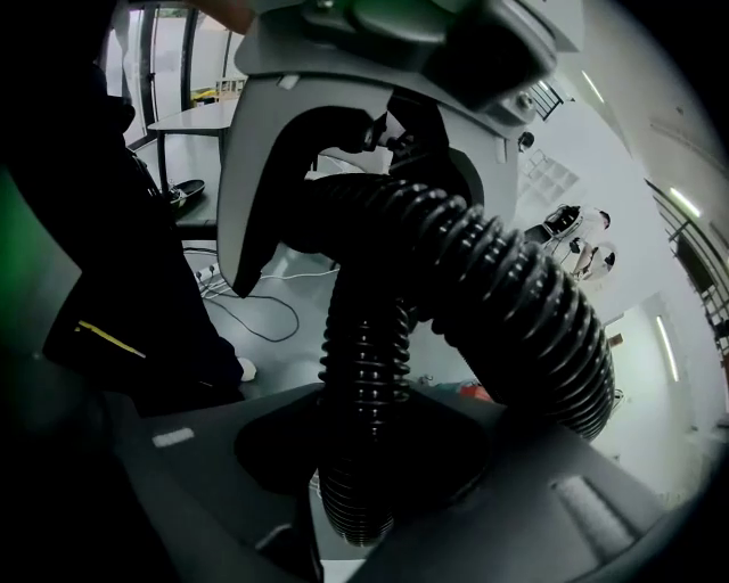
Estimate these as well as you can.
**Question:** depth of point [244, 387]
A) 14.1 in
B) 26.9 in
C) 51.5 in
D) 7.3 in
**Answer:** B

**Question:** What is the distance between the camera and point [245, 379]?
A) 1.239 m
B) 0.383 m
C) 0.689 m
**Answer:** C

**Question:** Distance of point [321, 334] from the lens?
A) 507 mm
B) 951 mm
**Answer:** B

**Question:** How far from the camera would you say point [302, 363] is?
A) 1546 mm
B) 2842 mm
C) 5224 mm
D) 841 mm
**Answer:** D

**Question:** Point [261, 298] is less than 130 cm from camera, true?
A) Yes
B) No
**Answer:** A

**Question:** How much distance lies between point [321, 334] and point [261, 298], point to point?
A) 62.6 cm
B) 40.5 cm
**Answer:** B

